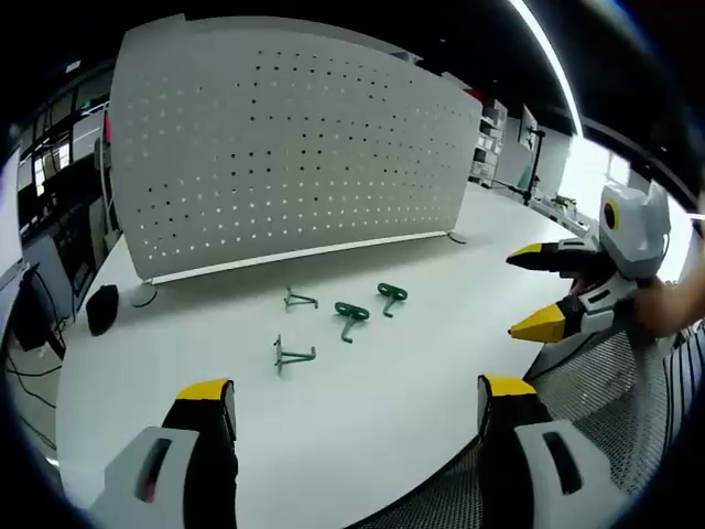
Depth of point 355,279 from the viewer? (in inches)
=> About 14.4 inches
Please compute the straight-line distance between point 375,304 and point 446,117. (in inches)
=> About 15.9 inches
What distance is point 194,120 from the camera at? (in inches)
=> About 7.9 inches
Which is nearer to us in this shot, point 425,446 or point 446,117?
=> Point 425,446
